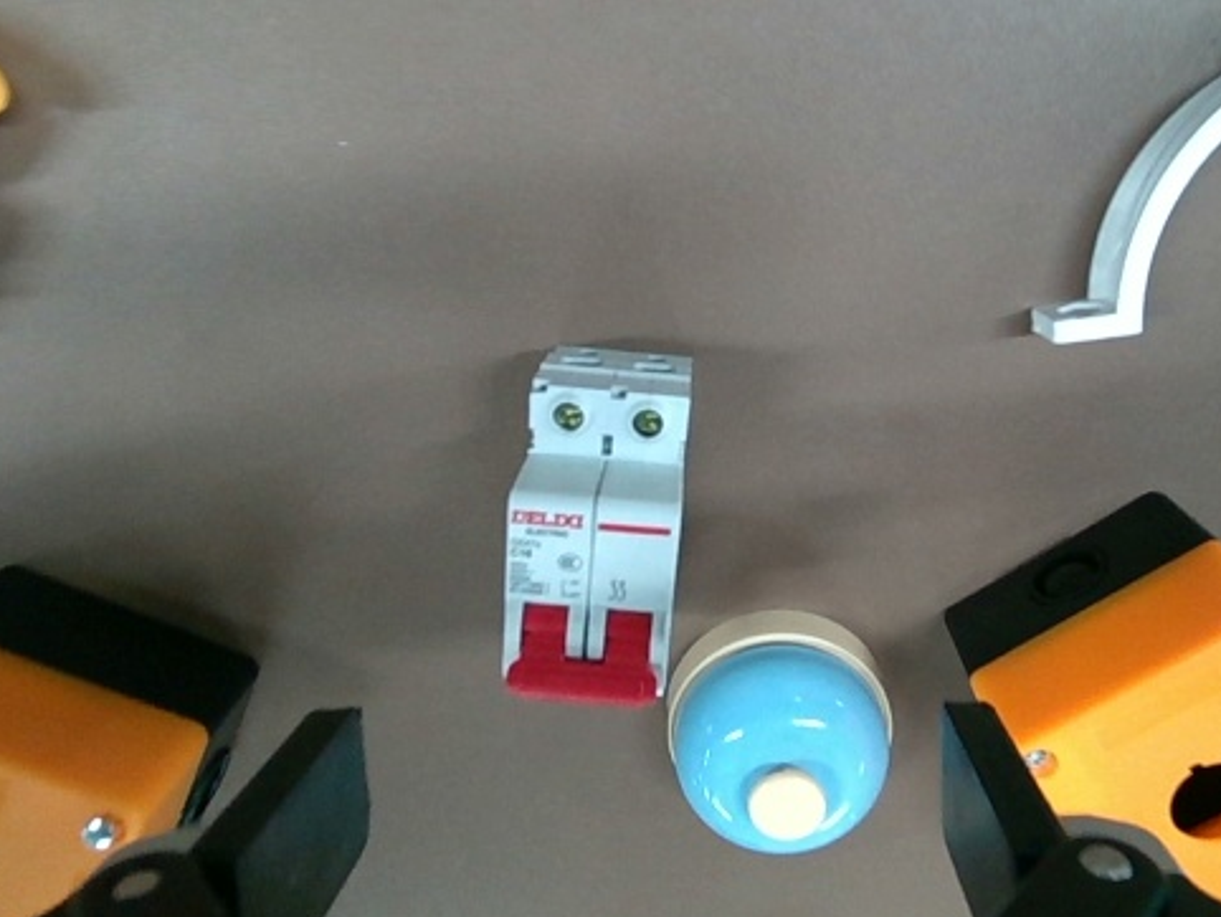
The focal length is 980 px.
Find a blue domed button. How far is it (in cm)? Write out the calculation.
Position in the image: (776, 735)
Edge pixels: (780, 611), (780, 854)
Size in pixels = 854 − 611 = 243 px
True size ≈ 6.2 cm
Depth = focal length × true size / size in pixels = 980 × 6.2 / 243 = 25.0 cm
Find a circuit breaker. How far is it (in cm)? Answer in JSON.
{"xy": [599, 515], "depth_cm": 20.0}
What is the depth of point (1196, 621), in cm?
21.9
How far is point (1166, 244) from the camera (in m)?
0.25
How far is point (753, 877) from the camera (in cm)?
30.3
